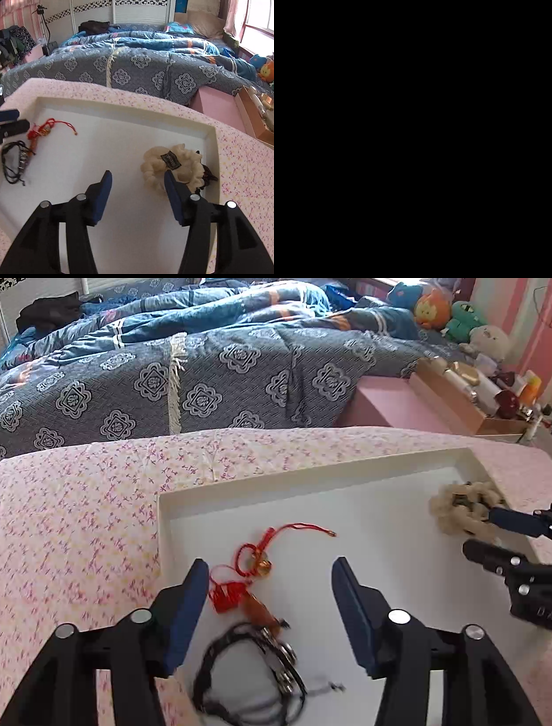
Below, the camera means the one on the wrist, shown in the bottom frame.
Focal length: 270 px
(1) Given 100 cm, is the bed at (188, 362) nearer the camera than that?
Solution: Yep.
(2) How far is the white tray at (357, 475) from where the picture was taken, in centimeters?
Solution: Close to 23.3 cm.
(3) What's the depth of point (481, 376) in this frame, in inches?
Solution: Close to 18.7 in.
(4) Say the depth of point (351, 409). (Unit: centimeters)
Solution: Point (351, 409) sits about 56.3 cm away.
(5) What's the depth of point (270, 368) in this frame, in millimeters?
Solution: It's about 506 mm away.
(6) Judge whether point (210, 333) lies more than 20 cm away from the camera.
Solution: Yep.
